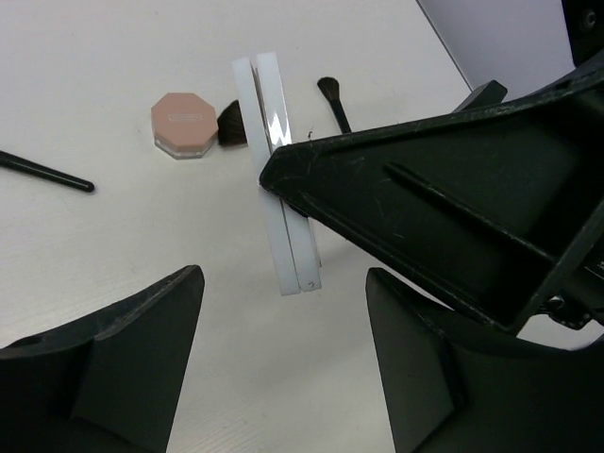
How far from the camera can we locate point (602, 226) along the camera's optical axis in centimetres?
8.9

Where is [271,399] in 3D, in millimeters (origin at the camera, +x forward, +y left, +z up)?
(338, 25, -154)

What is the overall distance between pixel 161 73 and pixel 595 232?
434 millimetres

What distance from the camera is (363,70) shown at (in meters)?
0.52

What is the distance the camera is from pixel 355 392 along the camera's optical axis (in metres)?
0.37

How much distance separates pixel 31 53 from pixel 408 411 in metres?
0.47

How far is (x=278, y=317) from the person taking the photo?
1.201ft

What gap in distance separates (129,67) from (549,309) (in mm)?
439

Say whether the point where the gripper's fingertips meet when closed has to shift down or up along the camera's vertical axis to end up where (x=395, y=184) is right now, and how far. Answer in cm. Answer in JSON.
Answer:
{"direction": "up", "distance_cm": 3.0}

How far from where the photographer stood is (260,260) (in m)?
0.38

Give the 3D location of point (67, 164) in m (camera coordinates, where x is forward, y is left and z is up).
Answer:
(0.346, 0.218, 0.064)

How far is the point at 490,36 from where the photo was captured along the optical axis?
59.8 cm

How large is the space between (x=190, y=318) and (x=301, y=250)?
2.16 inches

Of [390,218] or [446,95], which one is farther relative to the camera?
[446,95]

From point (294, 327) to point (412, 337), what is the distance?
0.938 feet

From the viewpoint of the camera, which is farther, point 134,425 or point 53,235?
point 53,235

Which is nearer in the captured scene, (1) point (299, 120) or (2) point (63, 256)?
(2) point (63, 256)

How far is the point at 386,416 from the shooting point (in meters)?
0.37

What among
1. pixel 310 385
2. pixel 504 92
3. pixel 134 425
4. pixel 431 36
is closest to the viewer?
pixel 134 425

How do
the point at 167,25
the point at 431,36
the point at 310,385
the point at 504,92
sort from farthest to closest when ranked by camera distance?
the point at 431,36, the point at 167,25, the point at 310,385, the point at 504,92

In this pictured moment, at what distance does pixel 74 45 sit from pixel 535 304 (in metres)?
0.47

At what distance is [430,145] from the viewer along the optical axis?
100 millimetres

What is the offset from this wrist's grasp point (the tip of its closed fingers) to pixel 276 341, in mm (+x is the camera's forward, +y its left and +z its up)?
(208, 15, -89)

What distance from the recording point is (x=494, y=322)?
95mm

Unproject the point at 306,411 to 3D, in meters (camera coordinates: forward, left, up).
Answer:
(0.345, -0.008, -0.168)

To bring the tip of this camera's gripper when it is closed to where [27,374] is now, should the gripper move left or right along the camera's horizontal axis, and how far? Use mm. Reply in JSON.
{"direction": "left", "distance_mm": 36}

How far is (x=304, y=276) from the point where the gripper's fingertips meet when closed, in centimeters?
3.6
